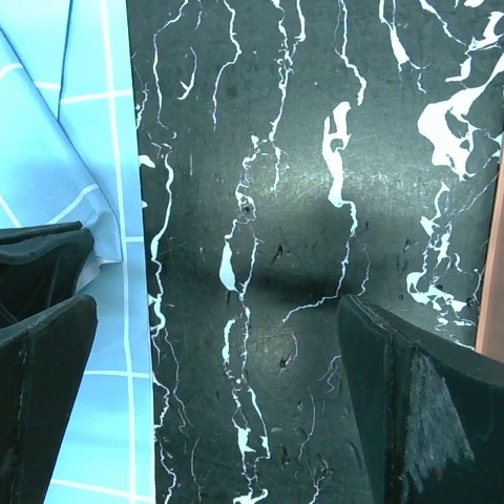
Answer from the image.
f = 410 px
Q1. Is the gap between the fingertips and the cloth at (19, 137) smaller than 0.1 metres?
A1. Nope.

